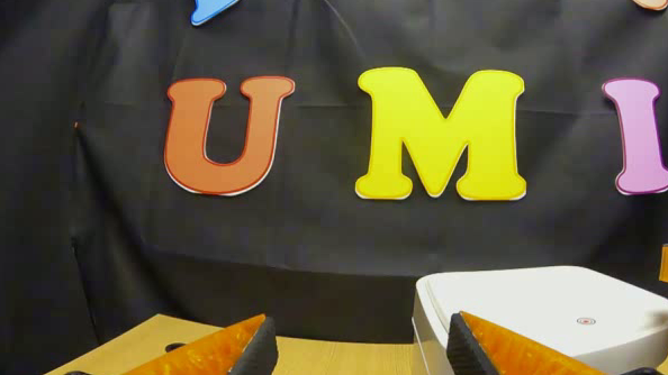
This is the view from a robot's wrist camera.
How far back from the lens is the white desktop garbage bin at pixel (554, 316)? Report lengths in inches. 7.7 inches.
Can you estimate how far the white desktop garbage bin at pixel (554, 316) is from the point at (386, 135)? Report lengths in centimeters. 51.2 centimeters.
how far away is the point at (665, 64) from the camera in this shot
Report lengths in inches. 20.4 inches.
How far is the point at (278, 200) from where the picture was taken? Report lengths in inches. 26.7 inches.
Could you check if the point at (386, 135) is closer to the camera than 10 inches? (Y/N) N.
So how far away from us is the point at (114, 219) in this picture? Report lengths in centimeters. 69.9 centimeters.
